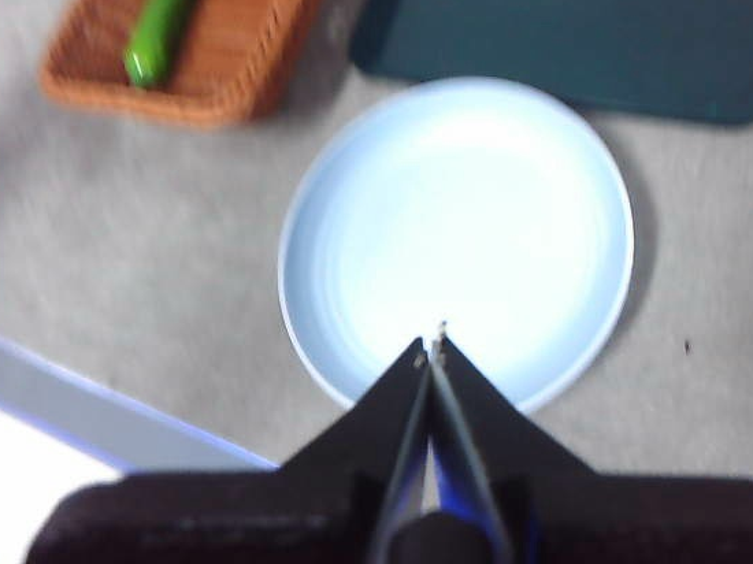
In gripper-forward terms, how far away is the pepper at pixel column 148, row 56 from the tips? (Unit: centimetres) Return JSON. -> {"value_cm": 34.4}
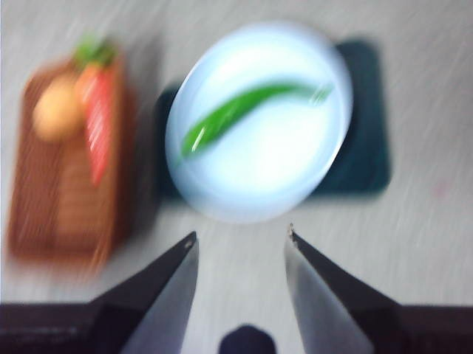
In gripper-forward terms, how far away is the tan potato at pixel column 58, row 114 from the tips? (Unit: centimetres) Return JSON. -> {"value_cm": 33.1}
